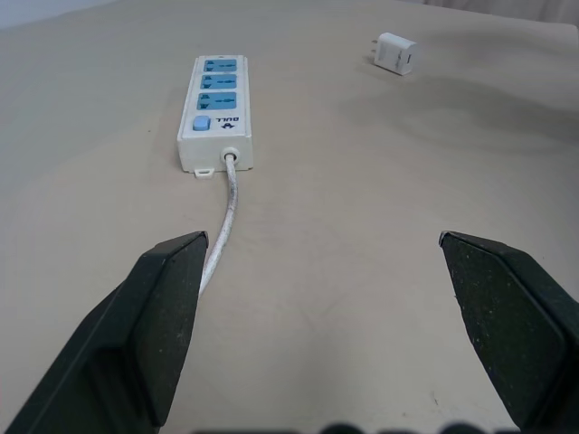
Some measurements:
Q1. please estimate depth for the strip located at (216, 99)
Answer in centimetres.
A1. 28.8 cm

Q2. What's the camera's distance to pixel (379, 153)? Answer in centimetres.
A2. 30.4 cm

Q3. Work out how far pixel (402, 145) is from the camera's viewpoint. Answer in centimetres.
A3. 31.4 cm

Q4. Nearer to camera: pixel (396, 115), or pixel (381, 397)?
A4. Pixel (381, 397)

Q5. I'd like the distance from the camera to pixel (479, 144). Answer in centimetres.
A5. 31.6 cm

Q6. If you stretched a string from the strip located at (216, 99) straight to pixel (374, 157), how long would it be? Answer in centimetres.
A6. 13.9 cm

Q7. depth from camera for pixel (374, 157)
Answer in centimetres.
A7. 29.9 cm

Q8. How far into the scene is pixel (148, 138), counting from the camera? Answer in centimetres.
A8. 31.0 cm

